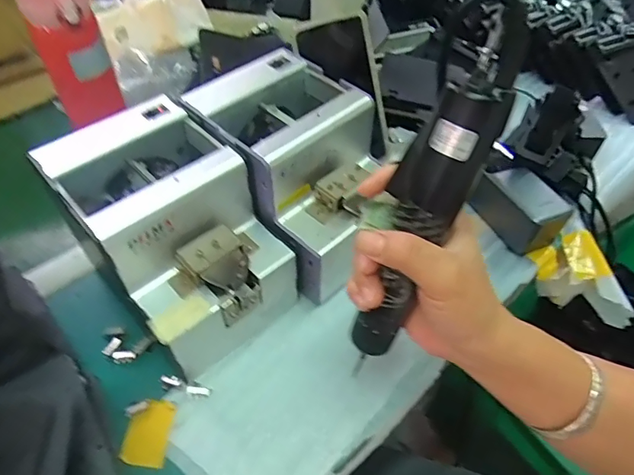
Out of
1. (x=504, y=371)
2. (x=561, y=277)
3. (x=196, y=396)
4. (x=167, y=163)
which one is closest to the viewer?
(x=504, y=371)

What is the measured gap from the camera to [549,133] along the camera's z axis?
0.478m

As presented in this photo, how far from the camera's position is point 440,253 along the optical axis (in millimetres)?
278

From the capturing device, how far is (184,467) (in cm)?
35.4

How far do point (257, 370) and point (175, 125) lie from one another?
0.223 meters

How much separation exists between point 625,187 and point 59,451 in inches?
24.08

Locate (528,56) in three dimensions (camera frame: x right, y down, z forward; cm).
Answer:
(30.5, -26.1, 67.6)

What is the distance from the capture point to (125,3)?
0.678 meters

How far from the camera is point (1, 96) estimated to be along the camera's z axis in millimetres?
658

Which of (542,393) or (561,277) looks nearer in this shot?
(542,393)

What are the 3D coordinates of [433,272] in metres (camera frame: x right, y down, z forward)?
(0.067, 0.020, 0.272)

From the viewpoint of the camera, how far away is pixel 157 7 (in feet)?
2.059

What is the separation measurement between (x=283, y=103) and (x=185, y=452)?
319mm

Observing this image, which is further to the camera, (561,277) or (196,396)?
(561,277)

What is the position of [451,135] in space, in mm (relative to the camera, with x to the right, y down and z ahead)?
(70, -53, 244)

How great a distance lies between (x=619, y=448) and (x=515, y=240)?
0.690 ft

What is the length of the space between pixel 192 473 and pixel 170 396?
0.064 metres

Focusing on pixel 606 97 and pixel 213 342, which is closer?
pixel 213 342

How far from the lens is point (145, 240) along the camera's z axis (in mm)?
339

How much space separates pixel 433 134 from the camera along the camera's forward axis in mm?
250

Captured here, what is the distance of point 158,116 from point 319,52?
21.0 centimetres

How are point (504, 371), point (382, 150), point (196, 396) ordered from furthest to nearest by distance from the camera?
point (382, 150) > point (196, 396) > point (504, 371)

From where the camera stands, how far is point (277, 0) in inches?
29.60
